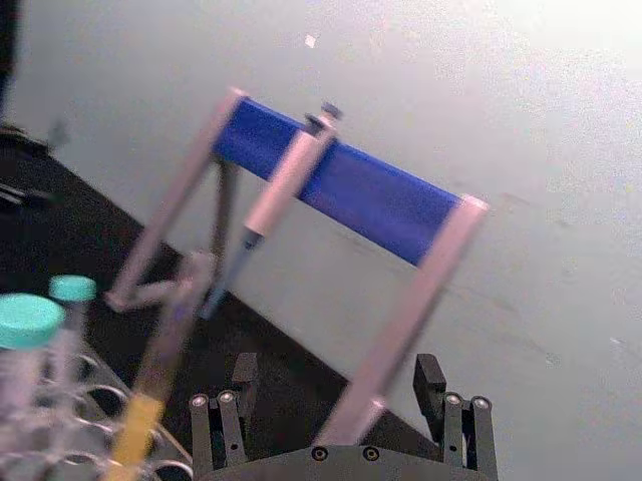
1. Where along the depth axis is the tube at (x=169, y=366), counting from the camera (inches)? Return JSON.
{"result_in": 9.4}
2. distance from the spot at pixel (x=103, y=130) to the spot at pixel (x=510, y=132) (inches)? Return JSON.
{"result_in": 26.2}
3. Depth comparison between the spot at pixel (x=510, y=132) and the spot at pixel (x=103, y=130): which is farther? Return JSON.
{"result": "spot at pixel (x=103, y=130)"}
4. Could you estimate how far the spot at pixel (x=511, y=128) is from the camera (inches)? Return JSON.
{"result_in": 15.8}
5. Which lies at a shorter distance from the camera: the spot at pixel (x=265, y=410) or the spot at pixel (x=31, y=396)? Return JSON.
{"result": "spot at pixel (x=31, y=396)"}
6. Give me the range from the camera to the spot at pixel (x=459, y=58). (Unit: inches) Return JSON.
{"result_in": 16.4}
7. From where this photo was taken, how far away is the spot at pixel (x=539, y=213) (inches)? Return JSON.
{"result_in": 15.5}
